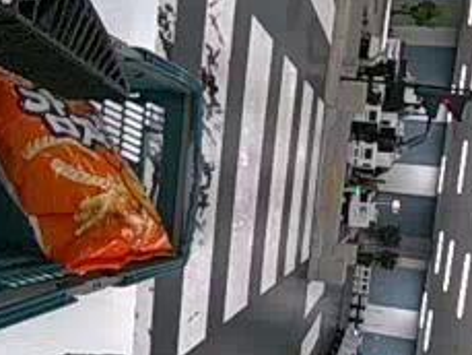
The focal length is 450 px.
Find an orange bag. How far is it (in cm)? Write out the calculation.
Pixel: (71, 182)
Endpoints: (7, 188), (101, 131)
Span in the image = √((101 − 7)² + (188 − 131)²) = 110 px
Physical span ≈ 9.5 cm
Depth = focal length × physical span / span in the image = 450 × 9.5 / 110 = 38.9 cm
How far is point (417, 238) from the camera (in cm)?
1507.4
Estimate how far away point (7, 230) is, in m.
0.431
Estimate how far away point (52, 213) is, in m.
0.359
